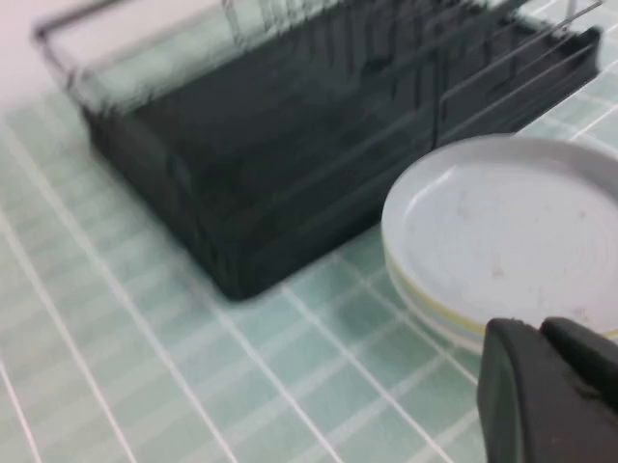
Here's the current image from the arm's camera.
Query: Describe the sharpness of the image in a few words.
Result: Soft and somewhat blurry
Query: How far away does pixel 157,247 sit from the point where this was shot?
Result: About 468 mm from the camera.
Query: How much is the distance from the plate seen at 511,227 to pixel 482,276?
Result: That's roughly 48 mm.
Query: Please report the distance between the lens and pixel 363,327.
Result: Roughly 378 mm.
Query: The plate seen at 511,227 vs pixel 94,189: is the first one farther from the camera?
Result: Nope
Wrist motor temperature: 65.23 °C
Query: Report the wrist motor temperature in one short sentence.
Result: The wrist motor temperature is 65.23 °C.
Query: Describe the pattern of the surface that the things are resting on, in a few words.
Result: Pale green with whitish stripes or grid lines
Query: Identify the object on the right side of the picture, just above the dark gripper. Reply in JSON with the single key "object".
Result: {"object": "round white plate"}
